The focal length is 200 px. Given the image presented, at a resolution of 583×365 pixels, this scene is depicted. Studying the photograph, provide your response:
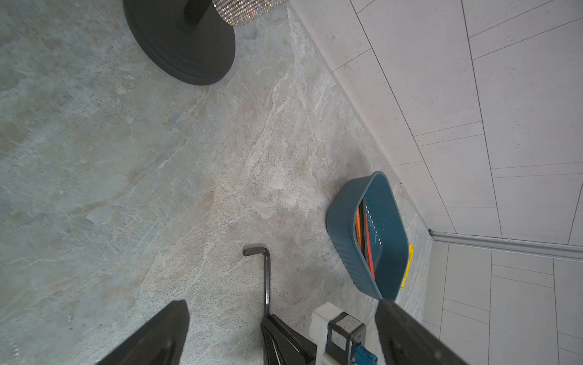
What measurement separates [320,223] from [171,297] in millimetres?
245

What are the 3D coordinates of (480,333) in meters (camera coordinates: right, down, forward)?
(0.627, 0.418, 0.643)

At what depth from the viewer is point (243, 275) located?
26.5 cm

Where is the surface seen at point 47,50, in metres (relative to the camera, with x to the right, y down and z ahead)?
(-0.182, -0.104, 0.158)

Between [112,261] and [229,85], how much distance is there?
0.703 feet

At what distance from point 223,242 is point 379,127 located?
449 millimetres

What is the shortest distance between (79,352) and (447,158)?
696mm

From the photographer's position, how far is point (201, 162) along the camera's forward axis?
9.14 inches

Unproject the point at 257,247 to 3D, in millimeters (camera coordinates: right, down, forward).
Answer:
(-35, 71, 276)

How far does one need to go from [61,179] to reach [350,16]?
1.391 feet

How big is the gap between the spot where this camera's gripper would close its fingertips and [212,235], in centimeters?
16.6

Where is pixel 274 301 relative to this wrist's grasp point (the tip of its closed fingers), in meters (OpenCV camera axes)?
(-0.013, 0.098, 0.200)

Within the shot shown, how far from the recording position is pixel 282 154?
1.021 feet

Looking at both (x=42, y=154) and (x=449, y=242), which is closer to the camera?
(x=42, y=154)

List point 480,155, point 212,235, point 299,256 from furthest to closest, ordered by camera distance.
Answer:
point 480,155 > point 299,256 > point 212,235

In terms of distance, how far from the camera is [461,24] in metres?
0.296

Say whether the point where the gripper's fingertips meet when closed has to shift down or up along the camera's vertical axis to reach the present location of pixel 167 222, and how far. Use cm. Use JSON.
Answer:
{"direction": "up", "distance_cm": 2.1}

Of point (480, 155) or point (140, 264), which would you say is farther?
point (480, 155)

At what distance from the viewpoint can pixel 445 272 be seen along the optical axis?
76.2cm

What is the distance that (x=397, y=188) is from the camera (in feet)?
1.923

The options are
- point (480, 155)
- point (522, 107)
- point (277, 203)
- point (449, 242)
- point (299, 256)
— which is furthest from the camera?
point (449, 242)

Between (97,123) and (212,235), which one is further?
(212,235)

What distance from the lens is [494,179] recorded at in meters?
0.504

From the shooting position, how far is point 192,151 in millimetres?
226

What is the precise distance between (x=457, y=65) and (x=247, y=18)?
1.227ft

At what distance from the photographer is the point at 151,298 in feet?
0.653

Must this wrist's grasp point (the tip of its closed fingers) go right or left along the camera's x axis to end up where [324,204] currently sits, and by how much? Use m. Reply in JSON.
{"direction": "right", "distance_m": 0.075}
